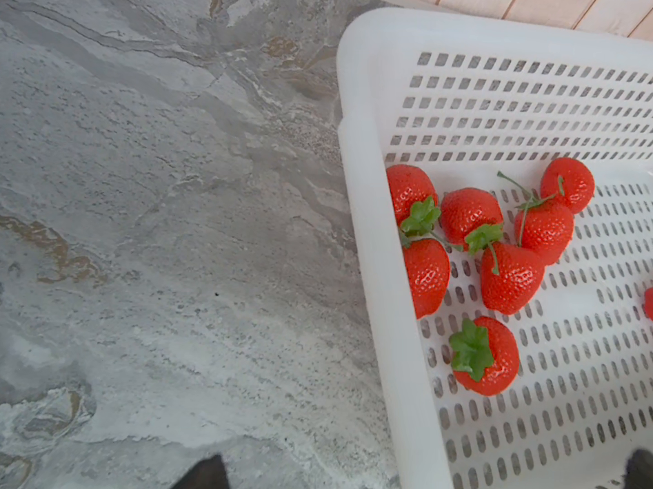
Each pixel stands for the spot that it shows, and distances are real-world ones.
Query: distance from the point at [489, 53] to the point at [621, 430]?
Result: roughly 24.0 centimetres
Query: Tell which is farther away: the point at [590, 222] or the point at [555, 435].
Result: the point at [590, 222]
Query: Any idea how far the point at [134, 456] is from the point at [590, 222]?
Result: roughly 31.2 centimetres
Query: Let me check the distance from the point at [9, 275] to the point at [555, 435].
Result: roughly 29.9 centimetres
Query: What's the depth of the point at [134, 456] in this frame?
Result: roughly 23.5 centimetres
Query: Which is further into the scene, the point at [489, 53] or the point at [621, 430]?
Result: the point at [621, 430]
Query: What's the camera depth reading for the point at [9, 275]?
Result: roughly 25.2 centimetres
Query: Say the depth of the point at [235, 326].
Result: roughly 26.0 centimetres
